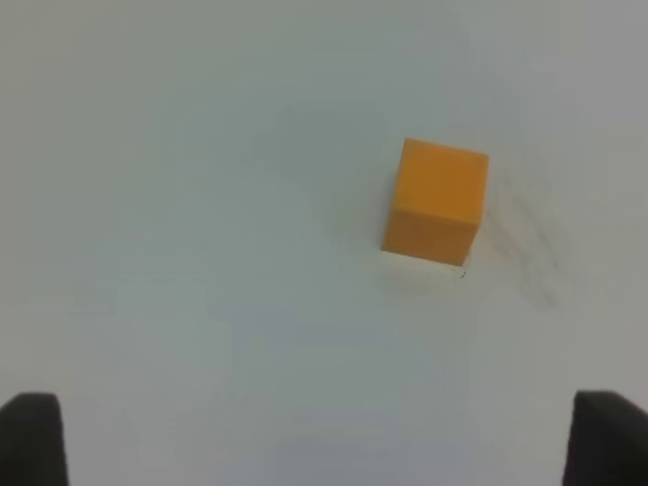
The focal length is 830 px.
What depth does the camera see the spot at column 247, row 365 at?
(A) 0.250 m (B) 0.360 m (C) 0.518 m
B
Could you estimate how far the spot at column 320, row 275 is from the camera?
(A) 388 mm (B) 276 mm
A
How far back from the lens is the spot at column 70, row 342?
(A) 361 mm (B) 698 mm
A
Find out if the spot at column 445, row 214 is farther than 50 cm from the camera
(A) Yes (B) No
B
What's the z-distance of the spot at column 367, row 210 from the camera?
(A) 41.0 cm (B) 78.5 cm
A
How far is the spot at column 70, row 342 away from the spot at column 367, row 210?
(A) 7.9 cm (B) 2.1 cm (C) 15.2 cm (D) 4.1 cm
C
